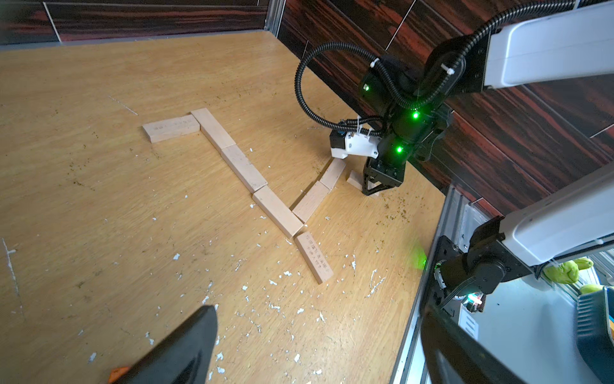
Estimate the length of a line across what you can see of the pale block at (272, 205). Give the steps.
Physical span ≈ 9.0 cm
Opposite edges: (258, 190), (297, 232)
Span in the image = √((297 − 258)² + (232 − 190)²) = 57 px
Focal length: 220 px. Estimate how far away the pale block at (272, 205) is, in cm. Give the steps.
Depth = focal length × physical span / span in the image = 220 × 9.0 / 57 = 34.7 cm
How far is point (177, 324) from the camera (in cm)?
23.6
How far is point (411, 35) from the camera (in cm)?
52.0
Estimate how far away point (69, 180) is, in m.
0.263
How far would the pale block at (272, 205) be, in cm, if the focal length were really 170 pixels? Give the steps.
Depth = focal length × physical span / span in the image = 170 × 9.0 / 57 = 26.8 cm
